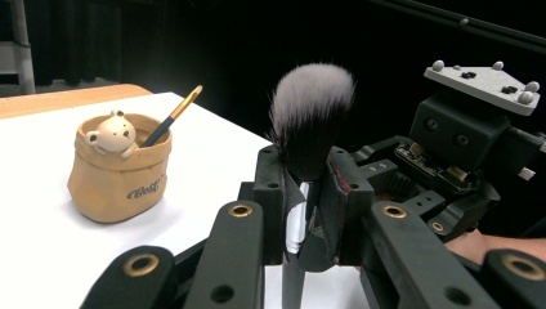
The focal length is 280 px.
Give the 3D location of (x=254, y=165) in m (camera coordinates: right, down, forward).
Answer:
(-0.028, 0.016, 0.416)

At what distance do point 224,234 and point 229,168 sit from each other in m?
0.333

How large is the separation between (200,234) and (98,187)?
101 mm

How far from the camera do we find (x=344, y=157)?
0.096 meters

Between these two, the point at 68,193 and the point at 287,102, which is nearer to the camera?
the point at 287,102

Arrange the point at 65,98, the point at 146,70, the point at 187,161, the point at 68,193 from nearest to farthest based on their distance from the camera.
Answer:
the point at 68,193, the point at 187,161, the point at 65,98, the point at 146,70

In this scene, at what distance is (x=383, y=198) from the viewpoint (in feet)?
0.619

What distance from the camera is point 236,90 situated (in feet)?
3.457

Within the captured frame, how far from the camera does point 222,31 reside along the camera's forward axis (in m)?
1.036

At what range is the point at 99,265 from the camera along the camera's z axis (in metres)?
0.218

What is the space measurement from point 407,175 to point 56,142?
1.242ft

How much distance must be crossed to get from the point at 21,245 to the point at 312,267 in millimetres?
236

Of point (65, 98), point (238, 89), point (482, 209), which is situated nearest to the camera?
point (482, 209)

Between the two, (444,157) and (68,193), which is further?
(68,193)

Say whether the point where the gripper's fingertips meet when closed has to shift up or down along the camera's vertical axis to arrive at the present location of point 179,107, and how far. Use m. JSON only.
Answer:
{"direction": "up", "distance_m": 0.054}

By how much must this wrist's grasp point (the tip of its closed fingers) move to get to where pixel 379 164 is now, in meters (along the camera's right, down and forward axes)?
(0.058, -0.002, 0.066)

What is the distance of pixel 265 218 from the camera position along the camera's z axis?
0.079 m

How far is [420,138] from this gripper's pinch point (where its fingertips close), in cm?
10.6

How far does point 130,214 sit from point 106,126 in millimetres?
92

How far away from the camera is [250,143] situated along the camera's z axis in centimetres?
47.2

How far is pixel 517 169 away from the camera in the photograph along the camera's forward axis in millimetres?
152

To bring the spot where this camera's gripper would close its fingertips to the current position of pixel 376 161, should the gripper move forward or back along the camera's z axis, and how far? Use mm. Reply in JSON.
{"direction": "forward", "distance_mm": 76}

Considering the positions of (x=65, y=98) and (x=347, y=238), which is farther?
(x=65, y=98)

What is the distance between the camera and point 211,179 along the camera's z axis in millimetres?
356

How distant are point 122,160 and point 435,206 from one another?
224 mm

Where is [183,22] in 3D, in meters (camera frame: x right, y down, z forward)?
(-0.360, -0.531, 1.114)

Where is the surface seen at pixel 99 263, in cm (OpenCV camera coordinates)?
(-13.8, 8.6, 22.0)
